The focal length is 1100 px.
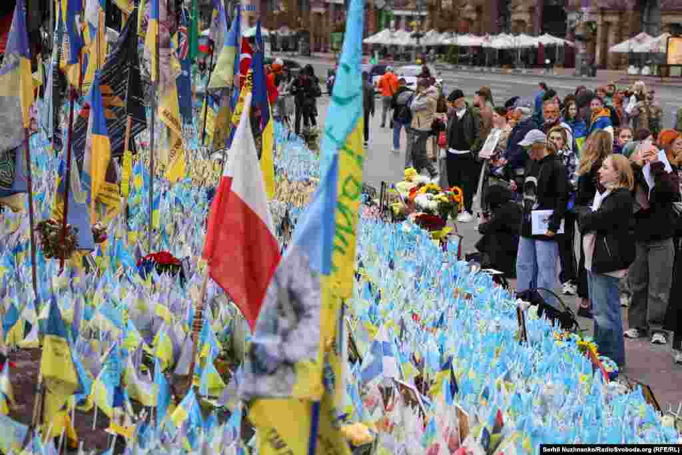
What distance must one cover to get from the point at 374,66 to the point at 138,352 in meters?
44.5

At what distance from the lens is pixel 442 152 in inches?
705

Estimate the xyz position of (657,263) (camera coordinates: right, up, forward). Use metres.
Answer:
(2.85, -0.32, 9.93)

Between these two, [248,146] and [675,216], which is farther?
[675,216]

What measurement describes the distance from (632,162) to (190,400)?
22.4 feet

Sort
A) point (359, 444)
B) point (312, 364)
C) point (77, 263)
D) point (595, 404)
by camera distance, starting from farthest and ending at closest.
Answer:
1. point (77, 263)
2. point (595, 404)
3. point (359, 444)
4. point (312, 364)

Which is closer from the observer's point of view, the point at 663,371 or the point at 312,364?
the point at 312,364

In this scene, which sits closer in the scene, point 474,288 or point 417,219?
point 474,288

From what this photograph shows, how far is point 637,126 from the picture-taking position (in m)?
17.9

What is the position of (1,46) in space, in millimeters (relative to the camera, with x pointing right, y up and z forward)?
(-3069, 1633, 9969)

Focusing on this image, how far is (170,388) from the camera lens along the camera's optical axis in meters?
4.63

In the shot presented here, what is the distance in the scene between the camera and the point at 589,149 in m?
9.96

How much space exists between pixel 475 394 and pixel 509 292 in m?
3.50

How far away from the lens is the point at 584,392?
5.54m

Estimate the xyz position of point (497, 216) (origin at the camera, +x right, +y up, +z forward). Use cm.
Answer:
(171, 12, 1199)

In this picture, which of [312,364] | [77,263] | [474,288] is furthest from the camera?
[474,288]

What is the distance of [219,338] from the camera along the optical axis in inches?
231

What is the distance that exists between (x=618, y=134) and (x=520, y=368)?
9893mm

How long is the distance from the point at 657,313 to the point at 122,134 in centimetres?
511

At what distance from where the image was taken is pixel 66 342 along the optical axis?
166 inches

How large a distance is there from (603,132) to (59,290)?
555 cm

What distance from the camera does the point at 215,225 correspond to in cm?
459

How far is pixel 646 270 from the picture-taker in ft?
33.2
